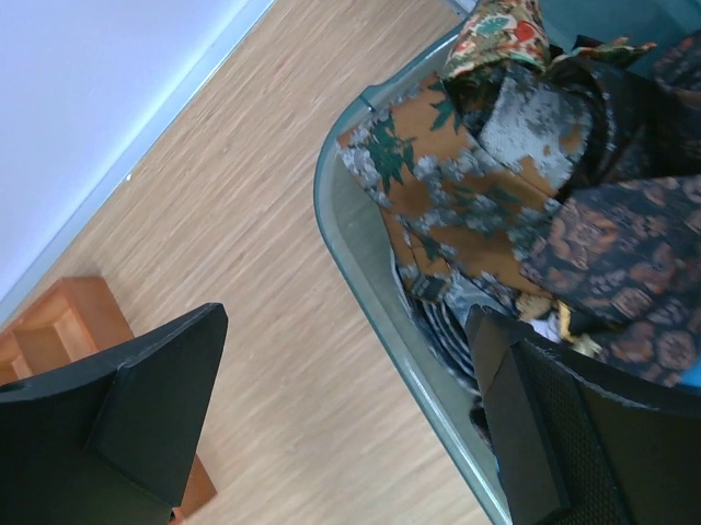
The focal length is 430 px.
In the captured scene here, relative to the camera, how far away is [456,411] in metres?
0.28

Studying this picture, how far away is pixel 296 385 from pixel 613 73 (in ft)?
1.08

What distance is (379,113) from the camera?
0.795ft

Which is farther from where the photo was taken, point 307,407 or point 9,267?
point 9,267

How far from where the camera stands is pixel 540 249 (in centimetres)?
23.4

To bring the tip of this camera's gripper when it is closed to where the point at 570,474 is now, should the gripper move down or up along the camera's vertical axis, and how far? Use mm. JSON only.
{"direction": "down", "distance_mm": 23}

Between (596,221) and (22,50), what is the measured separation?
41.7 cm

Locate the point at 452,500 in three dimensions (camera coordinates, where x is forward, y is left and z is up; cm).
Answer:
(34.6, -8.2, -19.4)

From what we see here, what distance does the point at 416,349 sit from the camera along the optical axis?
0.937 feet

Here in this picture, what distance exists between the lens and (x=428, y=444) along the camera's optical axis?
1.158ft

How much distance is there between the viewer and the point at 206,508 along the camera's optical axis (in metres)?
0.42

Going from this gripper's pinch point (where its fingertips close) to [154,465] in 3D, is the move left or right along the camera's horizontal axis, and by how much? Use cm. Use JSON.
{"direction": "left", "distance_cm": 4.3}

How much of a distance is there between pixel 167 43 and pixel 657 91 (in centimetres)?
39.4

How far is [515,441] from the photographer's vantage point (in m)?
0.11

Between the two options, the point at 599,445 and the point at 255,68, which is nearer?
the point at 599,445

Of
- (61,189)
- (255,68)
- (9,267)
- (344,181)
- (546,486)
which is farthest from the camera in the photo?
(9,267)

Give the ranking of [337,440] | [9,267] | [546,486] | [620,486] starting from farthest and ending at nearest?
[9,267]
[337,440]
[546,486]
[620,486]

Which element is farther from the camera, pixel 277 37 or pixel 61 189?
pixel 61 189

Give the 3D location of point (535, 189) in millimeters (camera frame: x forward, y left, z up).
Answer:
(223, -95, 38)

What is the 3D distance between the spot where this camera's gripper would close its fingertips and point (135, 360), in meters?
0.07

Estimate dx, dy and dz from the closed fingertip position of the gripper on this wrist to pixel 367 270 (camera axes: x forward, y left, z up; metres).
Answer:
(0.140, -0.013, 0.012)

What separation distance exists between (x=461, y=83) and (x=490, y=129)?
0.05 metres

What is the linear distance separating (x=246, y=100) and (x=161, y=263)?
0.606 ft

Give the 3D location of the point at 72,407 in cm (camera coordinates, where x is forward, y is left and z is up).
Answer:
(6.9, 4.5, -2.4)

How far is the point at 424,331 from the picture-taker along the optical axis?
29.4 centimetres

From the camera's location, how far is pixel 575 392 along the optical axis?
80mm

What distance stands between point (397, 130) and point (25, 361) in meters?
0.45
